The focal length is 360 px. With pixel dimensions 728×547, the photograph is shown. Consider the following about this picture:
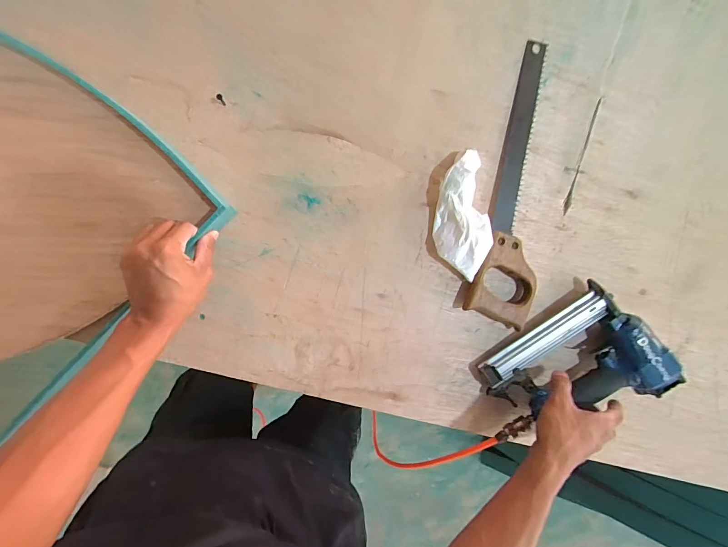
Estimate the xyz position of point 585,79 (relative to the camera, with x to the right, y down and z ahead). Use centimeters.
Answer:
(30.5, -26.6, 49.5)

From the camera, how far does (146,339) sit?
364 mm

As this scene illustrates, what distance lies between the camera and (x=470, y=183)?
45.8 centimetres

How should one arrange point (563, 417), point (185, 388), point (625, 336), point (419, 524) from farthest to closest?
point (419, 524) → point (185, 388) → point (625, 336) → point (563, 417)

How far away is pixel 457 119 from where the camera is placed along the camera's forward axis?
0.490m

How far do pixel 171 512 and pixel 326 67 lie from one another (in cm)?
53.7

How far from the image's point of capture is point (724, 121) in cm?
51.2

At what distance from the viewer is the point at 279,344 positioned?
49.9 cm

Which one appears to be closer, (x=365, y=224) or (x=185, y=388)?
(x=365, y=224)

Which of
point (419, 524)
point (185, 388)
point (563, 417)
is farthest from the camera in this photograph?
point (419, 524)

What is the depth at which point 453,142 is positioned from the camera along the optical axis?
19.36 inches

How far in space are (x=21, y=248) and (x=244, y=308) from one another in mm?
280

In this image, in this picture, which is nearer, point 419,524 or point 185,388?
point 185,388

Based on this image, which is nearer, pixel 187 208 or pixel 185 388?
pixel 187 208

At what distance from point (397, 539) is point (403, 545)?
2.9 centimetres

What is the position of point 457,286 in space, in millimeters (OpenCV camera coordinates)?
(132, 18, 507)

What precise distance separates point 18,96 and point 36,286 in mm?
230

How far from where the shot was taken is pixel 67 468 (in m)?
0.283

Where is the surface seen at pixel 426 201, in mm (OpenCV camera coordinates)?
(86, -98, 495)

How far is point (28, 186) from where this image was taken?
44.2cm

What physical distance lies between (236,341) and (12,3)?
487 mm

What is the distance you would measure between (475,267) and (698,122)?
39.1 cm

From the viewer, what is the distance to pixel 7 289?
0.451 m
